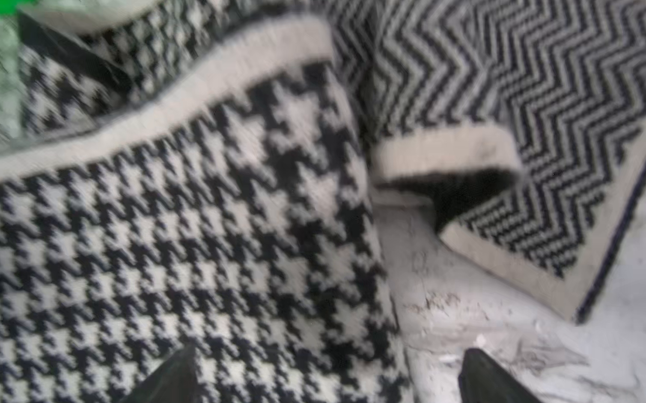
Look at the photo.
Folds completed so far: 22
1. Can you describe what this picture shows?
Black and white knitted fabric, some with a houndstooth pattern and some with a zigzag pattern, lies on a pale, marked surface, with two dark gripper tips at the bottom edge.
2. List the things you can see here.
Houndstooth knit fabric, zigzag knit fabric, a pale marked surface, two dark gripper tips and a bit of something green in the corner.
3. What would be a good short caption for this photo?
Black and white patterned knits
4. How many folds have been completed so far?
22 folds have been completed so far.
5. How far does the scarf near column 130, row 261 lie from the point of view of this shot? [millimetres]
Approx. 166 millimetres
